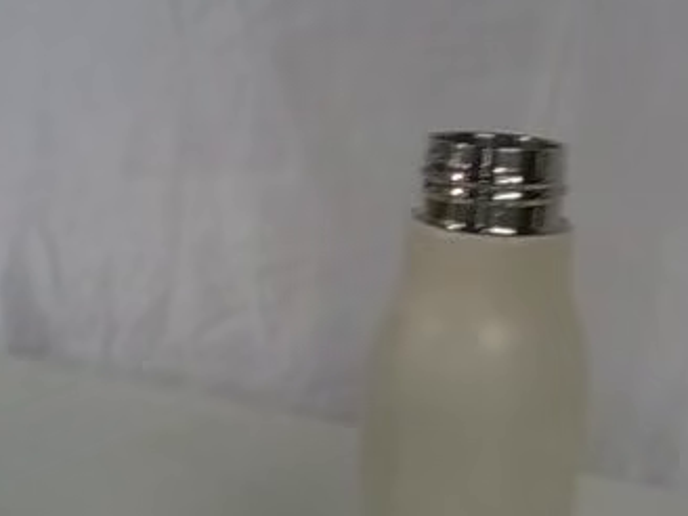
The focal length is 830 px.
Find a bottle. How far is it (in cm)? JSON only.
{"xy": [479, 374], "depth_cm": 21.5}
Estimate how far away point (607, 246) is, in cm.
53.4
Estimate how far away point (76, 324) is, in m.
0.70
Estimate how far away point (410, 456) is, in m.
0.23
